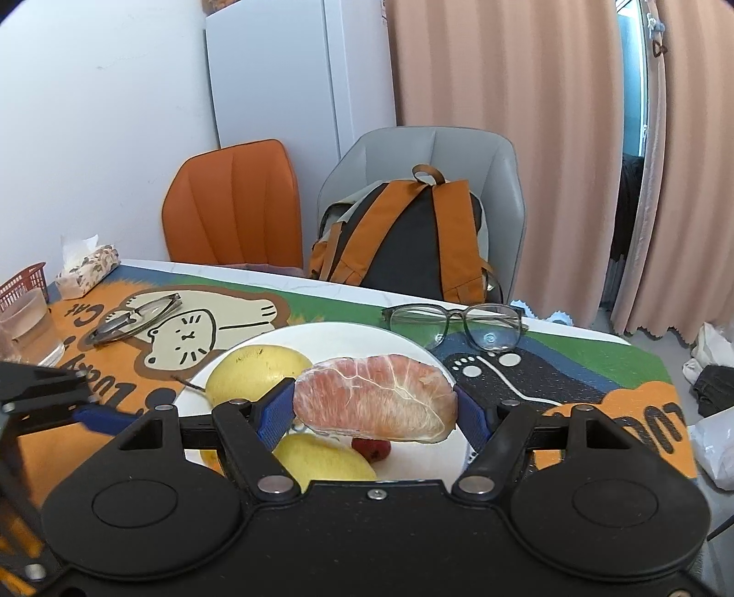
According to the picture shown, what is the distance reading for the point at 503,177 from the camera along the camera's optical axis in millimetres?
588

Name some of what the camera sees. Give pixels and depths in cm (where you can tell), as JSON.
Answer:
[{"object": "red basket", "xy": [18, 284]}, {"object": "peeled pomelo segment", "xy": [376, 397], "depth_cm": 13.3}, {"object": "backpack", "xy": [408, 234], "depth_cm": 60.7}, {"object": "glass", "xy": [27, 326]}, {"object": "tissue box", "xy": [84, 271], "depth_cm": 48.0}, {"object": "plate", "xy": [349, 335], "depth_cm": 27.5}]

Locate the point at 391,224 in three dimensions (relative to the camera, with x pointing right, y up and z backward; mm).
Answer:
(29, 145, -624)

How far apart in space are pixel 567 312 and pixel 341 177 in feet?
3.853

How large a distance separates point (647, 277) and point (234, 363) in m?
1.563

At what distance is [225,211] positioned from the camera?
0.997 metres

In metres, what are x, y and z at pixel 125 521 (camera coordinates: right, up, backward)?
(-0.041, -0.036, -0.036)

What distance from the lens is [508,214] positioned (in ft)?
1.891

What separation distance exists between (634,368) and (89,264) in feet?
2.815

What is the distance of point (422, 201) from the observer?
0.631 m

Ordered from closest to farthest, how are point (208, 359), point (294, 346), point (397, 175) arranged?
point (294, 346) → point (208, 359) → point (397, 175)

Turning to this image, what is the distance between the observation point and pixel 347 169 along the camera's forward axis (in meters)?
0.751

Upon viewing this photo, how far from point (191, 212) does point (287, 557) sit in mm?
1139

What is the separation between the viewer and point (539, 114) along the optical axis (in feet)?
3.378

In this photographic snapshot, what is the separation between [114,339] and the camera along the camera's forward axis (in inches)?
13.91

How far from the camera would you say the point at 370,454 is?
19.7 cm

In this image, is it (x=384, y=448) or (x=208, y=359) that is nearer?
(x=384, y=448)

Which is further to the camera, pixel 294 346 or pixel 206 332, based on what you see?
pixel 206 332
